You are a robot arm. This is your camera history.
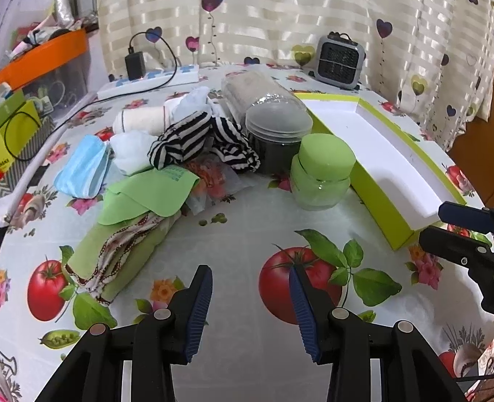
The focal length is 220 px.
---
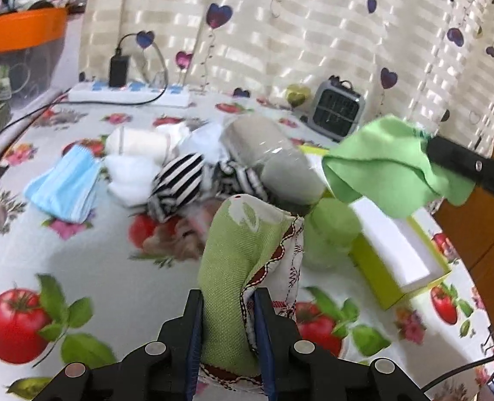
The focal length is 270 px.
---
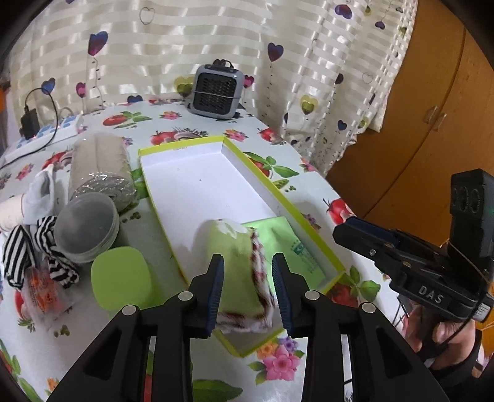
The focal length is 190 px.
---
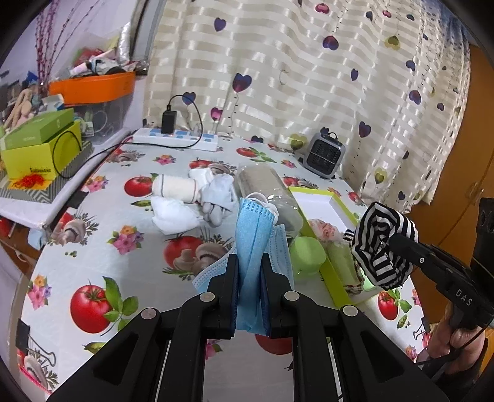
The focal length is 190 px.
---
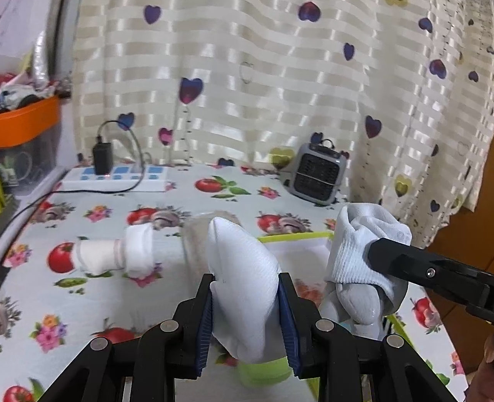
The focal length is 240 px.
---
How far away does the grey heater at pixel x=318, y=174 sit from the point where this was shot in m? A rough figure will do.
0.53 meters.
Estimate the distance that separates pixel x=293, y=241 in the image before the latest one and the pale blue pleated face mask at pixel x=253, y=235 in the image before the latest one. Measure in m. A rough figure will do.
0.16 meters.
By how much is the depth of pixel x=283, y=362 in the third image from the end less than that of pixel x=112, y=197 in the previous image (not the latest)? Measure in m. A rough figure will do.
0.15 meters.
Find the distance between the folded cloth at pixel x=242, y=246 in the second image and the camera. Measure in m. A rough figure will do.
0.13 meters.
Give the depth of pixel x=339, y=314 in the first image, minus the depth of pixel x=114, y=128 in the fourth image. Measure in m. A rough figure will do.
-0.42 meters.
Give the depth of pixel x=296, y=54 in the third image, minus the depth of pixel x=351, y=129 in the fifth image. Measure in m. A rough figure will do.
-0.25 meters.
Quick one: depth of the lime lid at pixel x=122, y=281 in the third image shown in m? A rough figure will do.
0.10 meters.
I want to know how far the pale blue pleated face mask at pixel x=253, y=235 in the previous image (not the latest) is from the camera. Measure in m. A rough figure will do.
0.11 meters.
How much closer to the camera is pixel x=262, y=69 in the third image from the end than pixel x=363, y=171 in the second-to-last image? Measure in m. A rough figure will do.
0.17 meters.
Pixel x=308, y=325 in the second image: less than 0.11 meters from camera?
No.
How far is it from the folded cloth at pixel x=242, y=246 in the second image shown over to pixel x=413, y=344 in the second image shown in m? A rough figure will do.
0.25 meters.
